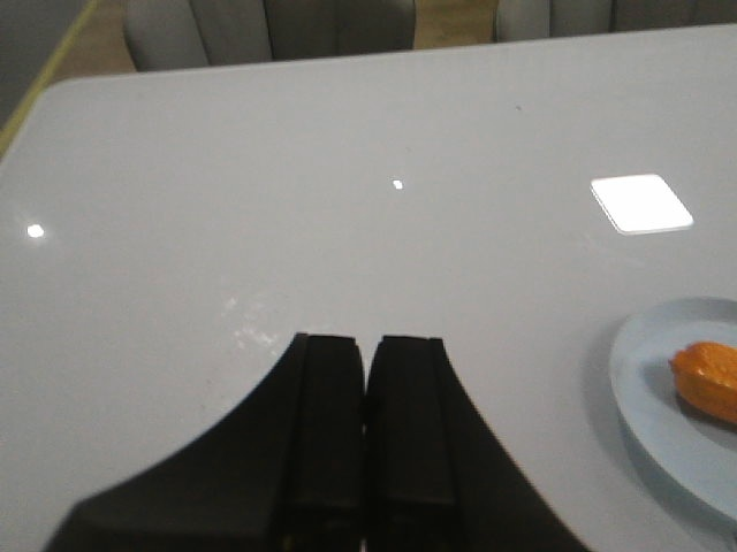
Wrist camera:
Could you estimate how far the surface at [290, 373] is from the camera, in cm? 9.9cm
Distance from camera: which is greater, the surface at [114, 146] or the surface at [153, 20]? the surface at [153, 20]
depth of the surface at [465, 298]
Use cm. 48.3cm
Report the depth value at the surface at [658, 476]. Use cm. 36.6cm
Tell me the distance from the viewpoint to the surface at [301, 101]. Use cm. 75.0cm
How much distance separates the camera from the surface at [164, 206], in cm? 59.3cm
How far do you reckon the surface at [164, 206] is from the surface at [153, 20], in cm? 48.0cm
